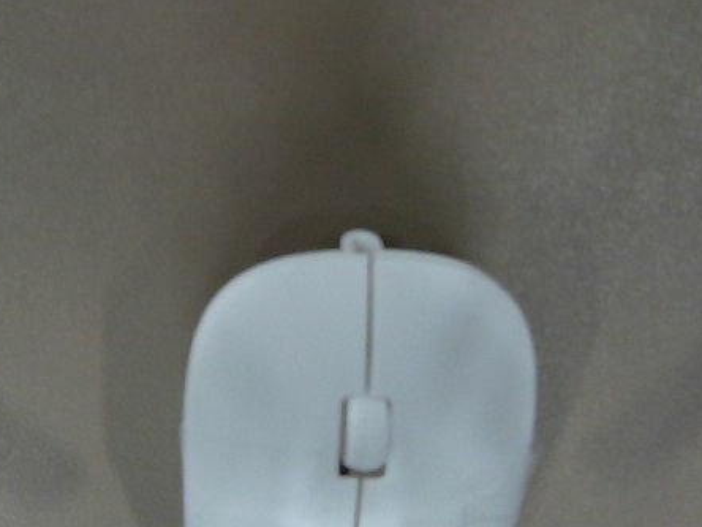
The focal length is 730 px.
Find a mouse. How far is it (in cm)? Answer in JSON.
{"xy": [359, 413], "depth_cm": 11.4}
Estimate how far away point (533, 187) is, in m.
0.118
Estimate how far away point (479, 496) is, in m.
0.123
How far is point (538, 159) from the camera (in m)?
0.115
